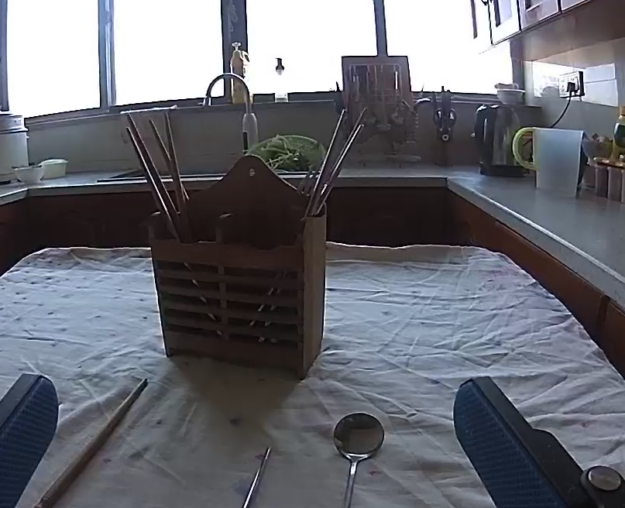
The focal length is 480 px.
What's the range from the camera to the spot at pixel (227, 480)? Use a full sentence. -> From the lens, the spot at pixel (227, 480) is about 275 millimeters away.
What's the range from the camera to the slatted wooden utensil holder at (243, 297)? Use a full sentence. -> From the lens, the slatted wooden utensil holder at (243, 297) is about 405 millimeters away.
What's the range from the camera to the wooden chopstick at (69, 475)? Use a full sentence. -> From the lens, the wooden chopstick at (69, 475) is about 258 millimeters away.
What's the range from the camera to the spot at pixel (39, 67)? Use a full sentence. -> From the lens, the spot at pixel (39, 67) is about 2083 millimeters away.
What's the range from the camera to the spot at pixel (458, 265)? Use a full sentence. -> From the lens, the spot at pixel (458, 265) is about 674 millimeters away.
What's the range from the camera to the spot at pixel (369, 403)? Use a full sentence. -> From the lens, the spot at pixel (369, 403) is about 366 millimeters away.
